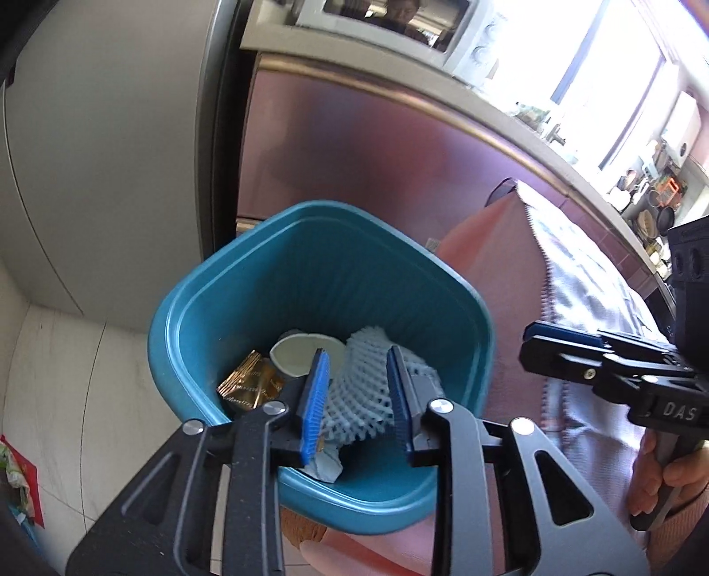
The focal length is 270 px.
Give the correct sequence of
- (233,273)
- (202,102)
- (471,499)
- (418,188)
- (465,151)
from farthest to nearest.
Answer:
(418,188) > (465,151) > (202,102) > (233,273) > (471,499)

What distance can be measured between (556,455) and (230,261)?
182mm

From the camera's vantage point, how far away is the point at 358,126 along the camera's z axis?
1.227 ft

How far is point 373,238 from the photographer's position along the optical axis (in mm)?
218

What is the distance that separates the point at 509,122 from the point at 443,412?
0.503 meters

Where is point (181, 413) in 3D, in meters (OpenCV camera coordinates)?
(-0.071, 0.052, 0.083)

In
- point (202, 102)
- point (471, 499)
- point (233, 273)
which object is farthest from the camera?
point (202, 102)

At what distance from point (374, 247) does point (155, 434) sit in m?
0.751

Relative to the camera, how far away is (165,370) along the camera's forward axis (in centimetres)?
9.2

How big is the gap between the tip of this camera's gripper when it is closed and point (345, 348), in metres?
0.136

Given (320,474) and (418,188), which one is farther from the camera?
(418,188)

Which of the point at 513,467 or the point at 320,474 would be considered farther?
the point at 320,474

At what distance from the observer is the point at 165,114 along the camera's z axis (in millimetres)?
228

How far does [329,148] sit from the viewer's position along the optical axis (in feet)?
1.319

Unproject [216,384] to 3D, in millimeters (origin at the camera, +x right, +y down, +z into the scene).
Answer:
(-121, 85, 199)

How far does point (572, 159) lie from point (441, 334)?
1.371 m

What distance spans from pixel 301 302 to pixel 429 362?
5.26 inches

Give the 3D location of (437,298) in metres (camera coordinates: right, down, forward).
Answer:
(0.065, 0.011, 0.217)

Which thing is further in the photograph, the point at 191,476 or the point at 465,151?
the point at 465,151

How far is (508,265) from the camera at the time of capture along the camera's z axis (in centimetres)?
22.5

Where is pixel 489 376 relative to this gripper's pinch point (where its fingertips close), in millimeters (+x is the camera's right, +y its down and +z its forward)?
(89, 27, 31)

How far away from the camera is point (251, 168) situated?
412 mm

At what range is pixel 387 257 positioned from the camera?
0.727 feet

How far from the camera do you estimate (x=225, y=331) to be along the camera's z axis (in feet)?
0.628

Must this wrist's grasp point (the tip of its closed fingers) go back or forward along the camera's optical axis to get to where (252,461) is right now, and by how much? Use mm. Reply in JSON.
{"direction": "back", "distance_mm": 79}

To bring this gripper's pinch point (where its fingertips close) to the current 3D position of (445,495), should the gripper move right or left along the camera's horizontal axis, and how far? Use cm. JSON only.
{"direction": "right", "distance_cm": 2.0}

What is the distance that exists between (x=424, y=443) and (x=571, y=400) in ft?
0.332
